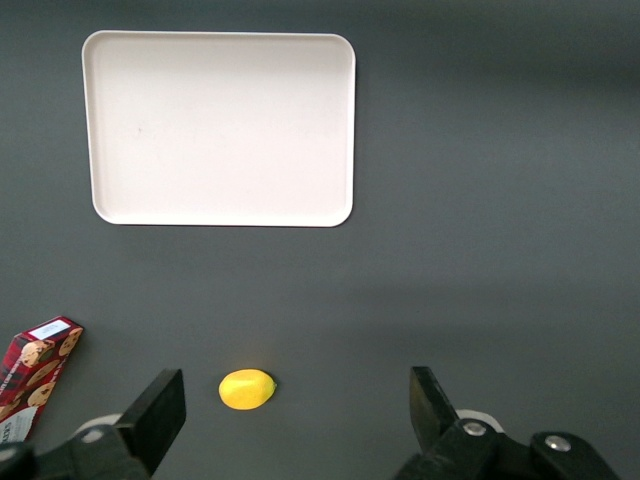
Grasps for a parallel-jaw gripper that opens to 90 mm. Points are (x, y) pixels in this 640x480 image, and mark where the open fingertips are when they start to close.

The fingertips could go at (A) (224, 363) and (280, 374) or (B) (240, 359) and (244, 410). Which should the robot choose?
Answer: B

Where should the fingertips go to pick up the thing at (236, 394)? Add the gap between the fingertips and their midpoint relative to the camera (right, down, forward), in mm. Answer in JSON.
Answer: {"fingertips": [[220, 378], [276, 392]], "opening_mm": 90, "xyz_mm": [-116, 219, 603]}

